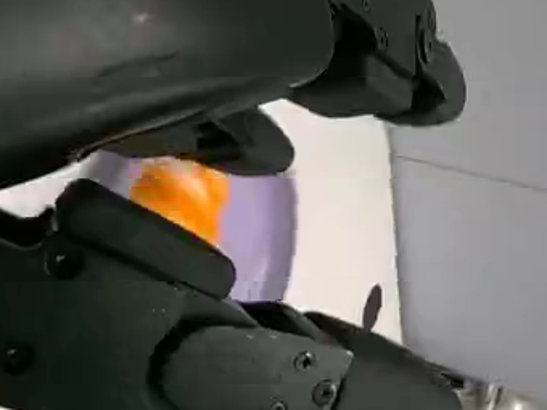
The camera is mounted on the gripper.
[request] Camera distance of the surface at (420, 293)?
[reply] 0.742 meters.
[request] If I'm looking through this camera, how far away is the surface at (534, 312)?
[reply] 0.655 meters.
[request] I need the actual distance from the surface at (420, 293) to the surface at (282, 221), not the on-screen one.
[reply] 0.370 meters.
[request] depth of the surface at (398, 266)
[reply] 0.736 meters.
[request] Estimate the distance that separates the surface at (431, 219) and the surface at (534, 312).
[reply] 0.153 meters.
